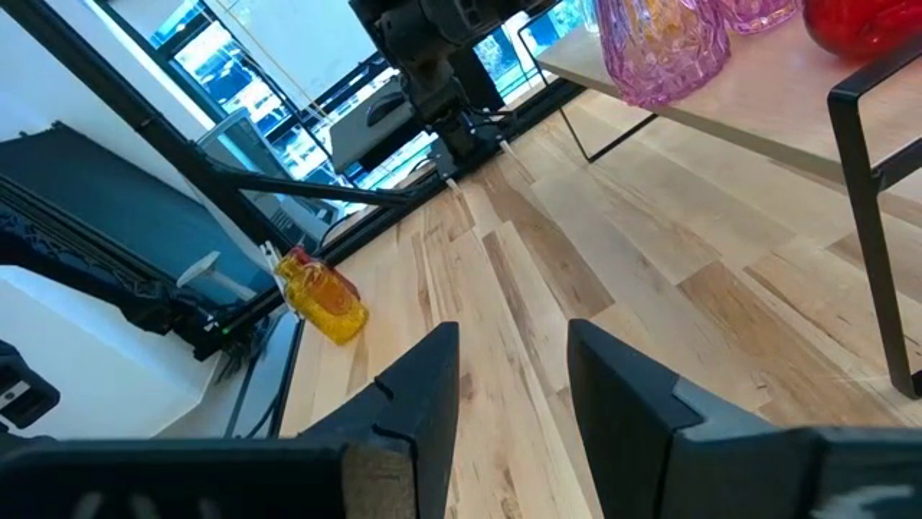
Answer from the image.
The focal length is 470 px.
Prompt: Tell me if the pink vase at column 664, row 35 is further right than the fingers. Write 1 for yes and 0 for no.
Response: 1

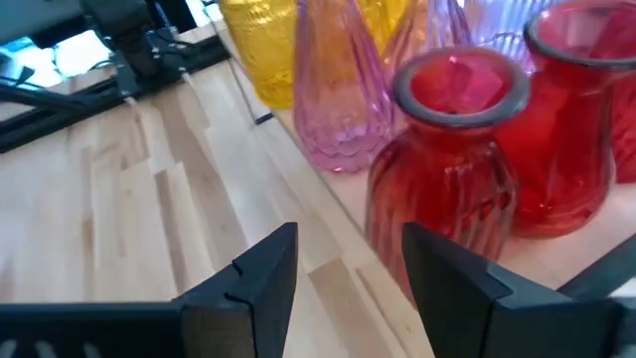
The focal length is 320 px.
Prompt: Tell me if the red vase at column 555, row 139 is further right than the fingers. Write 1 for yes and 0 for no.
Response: 1

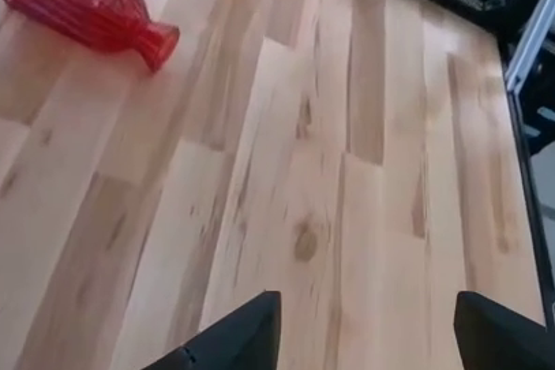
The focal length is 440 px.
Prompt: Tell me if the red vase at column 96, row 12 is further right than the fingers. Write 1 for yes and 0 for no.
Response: 0

